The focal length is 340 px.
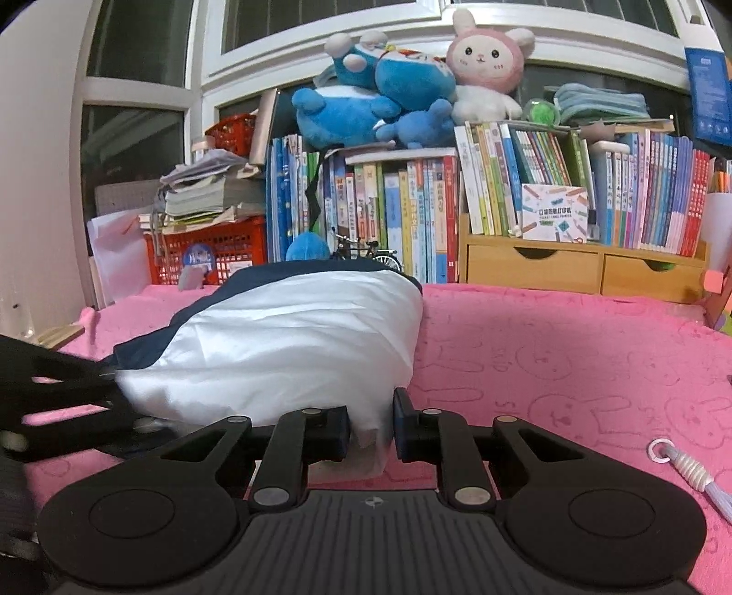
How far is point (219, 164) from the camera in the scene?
55.4 centimetres

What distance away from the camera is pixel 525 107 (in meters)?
0.53

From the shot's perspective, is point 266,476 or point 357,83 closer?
point 266,476

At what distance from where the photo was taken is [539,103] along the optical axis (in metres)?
0.52

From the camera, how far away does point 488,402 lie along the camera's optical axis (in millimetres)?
252

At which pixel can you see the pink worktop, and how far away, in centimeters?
(572,357), 30.6 centimeters

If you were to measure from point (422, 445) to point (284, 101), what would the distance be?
0.66 meters

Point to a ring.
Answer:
(682, 467)

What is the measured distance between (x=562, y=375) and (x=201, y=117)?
3.503ft

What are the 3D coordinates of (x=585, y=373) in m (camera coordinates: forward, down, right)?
(0.277, 0.052, 0.200)

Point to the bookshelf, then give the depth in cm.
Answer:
[412,215], 58.9 cm

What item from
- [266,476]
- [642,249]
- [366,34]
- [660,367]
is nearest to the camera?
[266,476]

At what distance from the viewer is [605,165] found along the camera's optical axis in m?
0.44

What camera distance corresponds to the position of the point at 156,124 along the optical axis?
683 mm

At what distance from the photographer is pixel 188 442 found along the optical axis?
7.1 centimetres

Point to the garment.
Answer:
[293,339]

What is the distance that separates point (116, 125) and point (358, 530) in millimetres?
956

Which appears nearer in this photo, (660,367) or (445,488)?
(445,488)

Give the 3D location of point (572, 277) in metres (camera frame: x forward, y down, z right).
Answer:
(0.488, -0.065, 0.322)

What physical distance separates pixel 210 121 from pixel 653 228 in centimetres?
110.9

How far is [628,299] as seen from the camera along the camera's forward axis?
1.448ft
